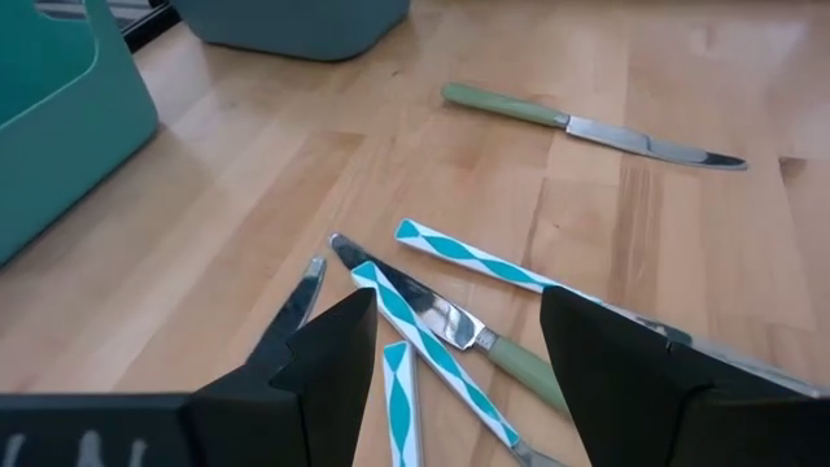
<question>How much reach is still needed along the approach axis to get level with the pale green handle at [459, 92]?
A: 16.9cm
B: 27.7cm</question>
<answer>B: 27.7cm</answer>
<question>How far to the left or right of where the gripper is pointing is the green-handled knife at [610, 135]?
A: right: 13.2cm
B: left: 13.2cm</question>
<answer>A: right: 13.2cm</answer>
<question>Per the end effector's camera, does it need to go up or down to point at the green-handled knife at [610, 135]?
A: down
B: up</question>
<answer>B: up</answer>
